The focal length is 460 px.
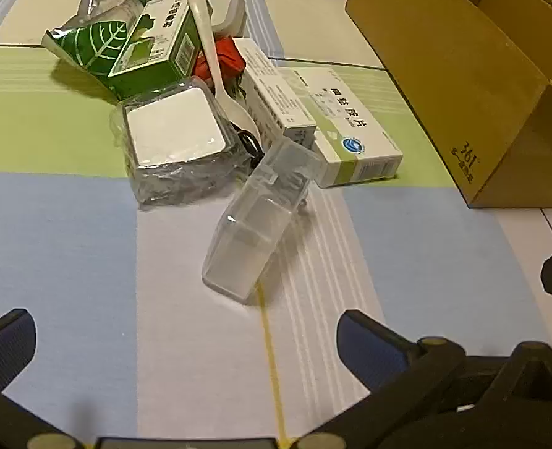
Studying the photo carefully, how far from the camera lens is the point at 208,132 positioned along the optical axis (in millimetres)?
277

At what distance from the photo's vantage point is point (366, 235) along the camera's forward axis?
0.309 metres

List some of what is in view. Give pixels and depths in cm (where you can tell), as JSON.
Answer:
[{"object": "narrower white box", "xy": [273, 93], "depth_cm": 32.3}, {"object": "white plastic spoon", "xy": [204, 26], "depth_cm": 33.2}, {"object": "clear plastic container", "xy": [254, 229]}, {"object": "green leaf-print pouch", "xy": [88, 40], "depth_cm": 31.6}, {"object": "crinkled clear wrapper", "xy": [174, 139]}, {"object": "green carton", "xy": [156, 46], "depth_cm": 31.2}]

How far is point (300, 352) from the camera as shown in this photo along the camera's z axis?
0.242 meters

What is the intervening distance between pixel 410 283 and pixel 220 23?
257 millimetres

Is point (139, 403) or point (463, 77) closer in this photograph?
point (139, 403)

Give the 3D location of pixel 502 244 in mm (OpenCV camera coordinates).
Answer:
(186, 18, 342)

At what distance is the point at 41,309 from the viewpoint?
0.215 meters

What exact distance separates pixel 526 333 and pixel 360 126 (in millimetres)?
200

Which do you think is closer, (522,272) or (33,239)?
(33,239)

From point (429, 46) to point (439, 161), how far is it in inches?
4.17

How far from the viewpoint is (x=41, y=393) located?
0.189 metres

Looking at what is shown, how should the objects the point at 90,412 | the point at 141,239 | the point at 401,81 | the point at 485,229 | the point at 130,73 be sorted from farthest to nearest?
the point at 401,81 > the point at 485,229 > the point at 130,73 > the point at 141,239 > the point at 90,412

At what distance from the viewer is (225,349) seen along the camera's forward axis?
0.232m

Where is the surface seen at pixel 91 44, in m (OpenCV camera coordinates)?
(-0.140, -0.140, 0.317)

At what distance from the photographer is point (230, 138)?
0.281 meters

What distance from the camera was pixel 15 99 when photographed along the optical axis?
0.307 metres

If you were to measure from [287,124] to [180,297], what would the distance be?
0.135 metres
